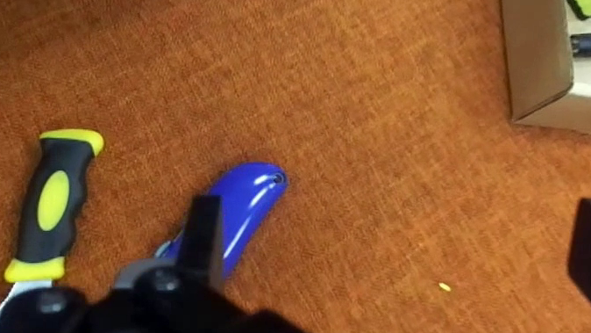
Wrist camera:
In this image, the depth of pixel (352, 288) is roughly 13.0 inches.
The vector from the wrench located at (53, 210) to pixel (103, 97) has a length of 2.7 inches.
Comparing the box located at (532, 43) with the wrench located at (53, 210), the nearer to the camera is the wrench.
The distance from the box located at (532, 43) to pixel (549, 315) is 6.0 inches.
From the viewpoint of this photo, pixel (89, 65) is 13.0 inches away.
